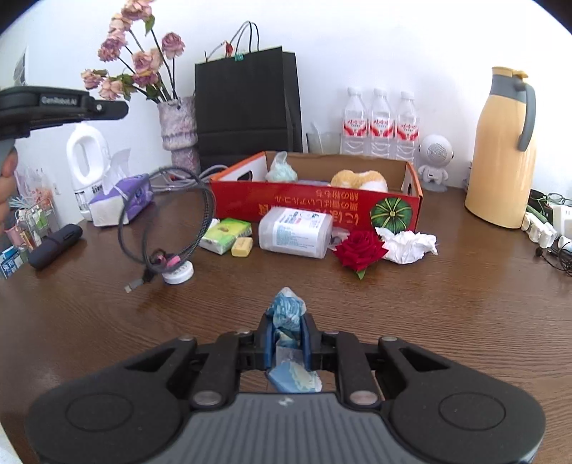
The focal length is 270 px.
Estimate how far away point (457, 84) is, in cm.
43.8
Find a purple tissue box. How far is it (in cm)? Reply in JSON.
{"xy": [106, 208], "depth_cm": 44.3}
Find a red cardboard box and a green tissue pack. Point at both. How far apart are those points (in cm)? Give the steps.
Red cardboard box: pixel (243, 193), depth ≈ 40.1 cm
Green tissue pack: pixel (219, 239), depth ≈ 35.0 cm
Gap in the image plane ≈ 7.8 cm
Depth gap = 40.1 - 35.0 = 5.1 cm
Total distance = sqrt(gap in the image plane^2 + depth gap^2) = sqrt(7.8^2 + 5.1^2) = 9.3 cm
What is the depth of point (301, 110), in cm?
61.4
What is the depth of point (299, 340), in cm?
11.6
